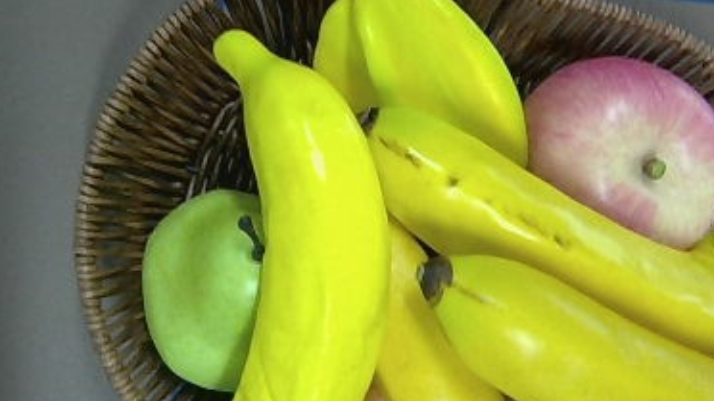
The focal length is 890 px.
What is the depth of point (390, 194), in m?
0.30
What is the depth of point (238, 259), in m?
0.30
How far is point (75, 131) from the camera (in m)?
0.38
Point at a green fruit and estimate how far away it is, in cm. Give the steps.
Pixel: (202, 252)
Opposite edges: (190, 379), (208, 192)
Span in the image = sqrt((208 - 190)^2 + (379 - 192)^2) = 188 px
True span ≈ 7.0 cm
Distance = focal length * true span / span in the image = 890 * 7.0 / 188 = 33.1 cm
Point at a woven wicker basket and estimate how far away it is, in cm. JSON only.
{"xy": [169, 131], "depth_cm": 36.9}
